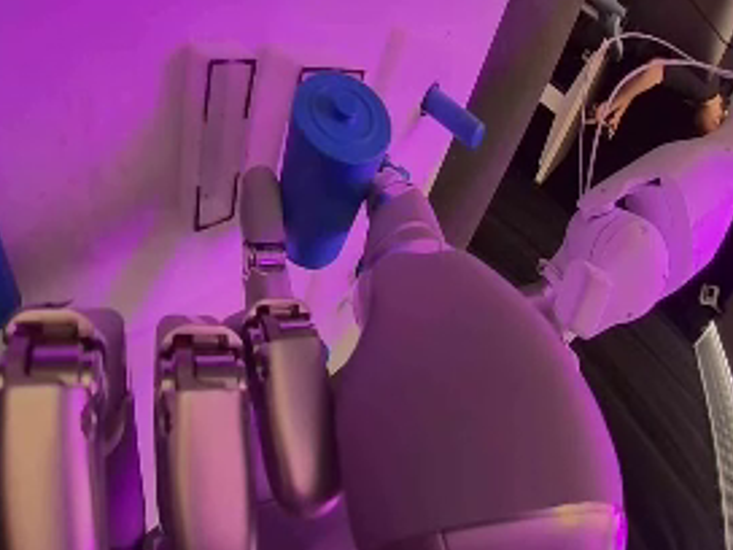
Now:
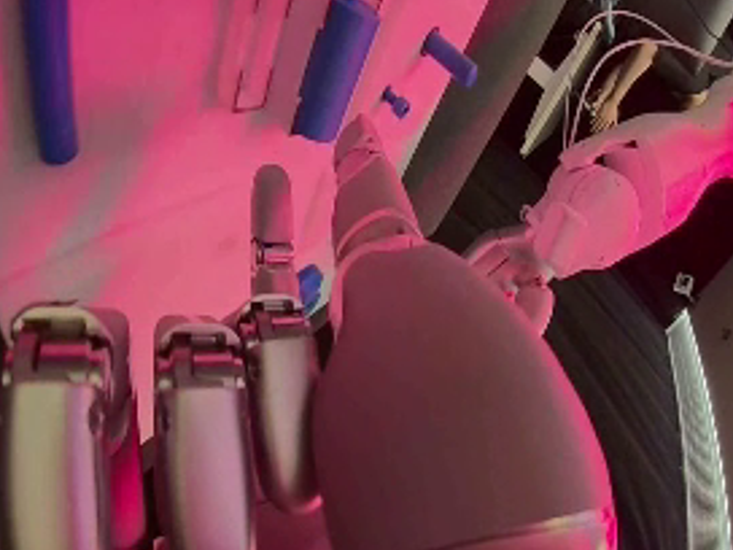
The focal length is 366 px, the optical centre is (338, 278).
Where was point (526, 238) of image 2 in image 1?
[546, 297]
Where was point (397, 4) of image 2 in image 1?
[386, 67]
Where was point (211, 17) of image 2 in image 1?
[156, 133]
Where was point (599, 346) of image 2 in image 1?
[626, 372]
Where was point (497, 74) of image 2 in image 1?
[504, 119]
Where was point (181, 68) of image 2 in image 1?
[129, 195]
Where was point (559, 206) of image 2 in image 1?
[580, 264]
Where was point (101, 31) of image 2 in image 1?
[25, 176]
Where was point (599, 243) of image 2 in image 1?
[626, 298]
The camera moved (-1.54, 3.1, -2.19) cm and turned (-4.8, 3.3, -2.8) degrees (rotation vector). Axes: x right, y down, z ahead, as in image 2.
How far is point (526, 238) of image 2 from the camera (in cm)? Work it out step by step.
In image 1: (546, 297)
Lens distortion: too large to triangulate
Depth by eye ≈ 34.9 cm
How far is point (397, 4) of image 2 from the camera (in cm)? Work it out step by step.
In image 1: (386, 67)
Lens distortion: too large to triangulate
Depth by eye ≈ 20.1 cm
